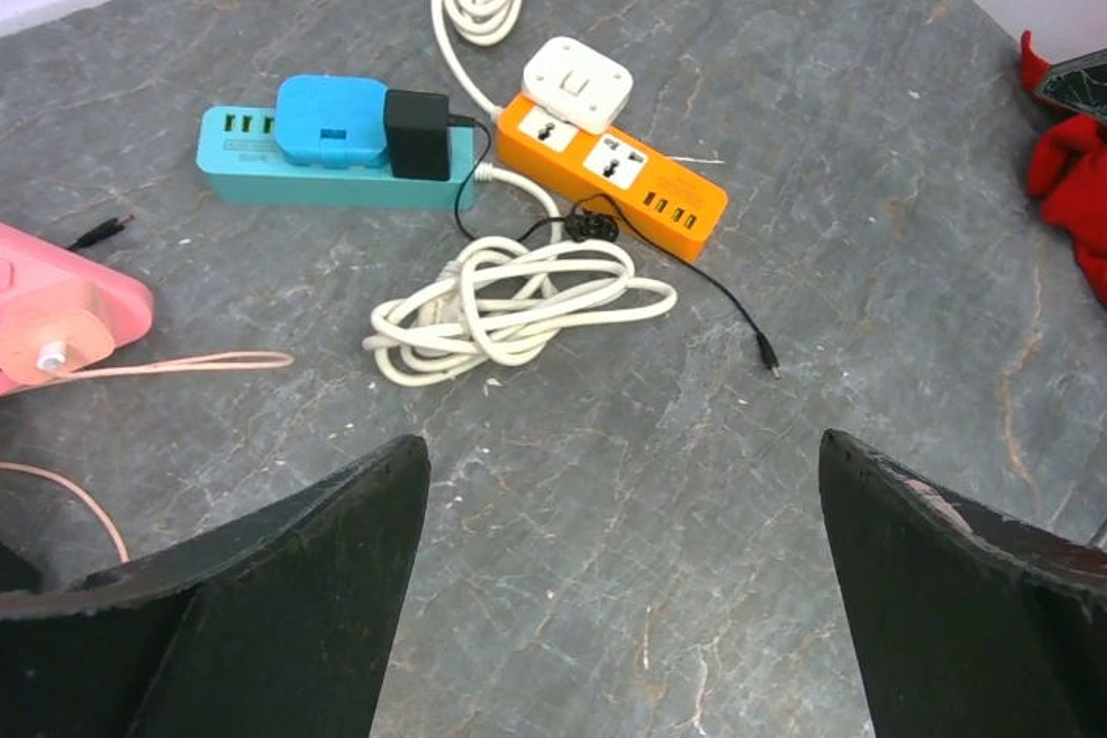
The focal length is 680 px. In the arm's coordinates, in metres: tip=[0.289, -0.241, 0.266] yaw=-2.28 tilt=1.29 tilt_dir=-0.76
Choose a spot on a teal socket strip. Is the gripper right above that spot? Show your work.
Teal socket strip: pixel (244, 166)
Spot straight below the gripper: (547, 572)
Error right in the picture ~ -0.190 m
Error up in the picture ~ 0.221 m
Picture right, in the arm's axes = (cos(yaw), sin(yaw)) = (cos(-2.28), sin(-2.28)) = (-0.651, -0.759)
Picture up, in the arm's axes = (-sin(yaw), cos(yaw)) = (0.759, -0.651)
Move = error right * picture right + error up * picture up = -0.190 * (-0.651, -0.759) + 0.221 * (0.759, -0.651) = (0.291, 0.000) m
New position = tip + move = (0.289, -0.241) + (0.291, 0.000) = (0.580, -0.241) m
Length of the move = sqrt(0.291**2 + 0.000**2) = 0.291 m
Lined up (within 0.02 m)? 0.291 >= 0.02, so no
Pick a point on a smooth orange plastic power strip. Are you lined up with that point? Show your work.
Smooth orange plastic power strip: pixel (671, 202)
Spot straight below the gripper: (547, 572)
Error right in the picture ~ 0.070 m
Error up in the picture ~ 0.230 m
Picture right, in the arm's axes = (cos(yaw), sin(yaw)) = (cos(-2.28), sin(-2.28)) = (-0.651, -0.759)
Picture up, in the arm's axes = (-sin(yaw), cos(yaw)) = (0.759, -0.651)
Move = error right * picture right + error up * picture up = 0.070 * (-0.651, -0.759) + 0.230 * (0.759, -0.651) = (0.129, -0.203) m
New position = tip + move = (0.289, -0.241) + (0.129, -0.203) = (0.418, -0.444) m
Length of the move = sqrt(0.129**2 + (-0.203)**2) = 0.241 m
Lined up (within 0.02 m)? 0.241 >= 0.02, so no
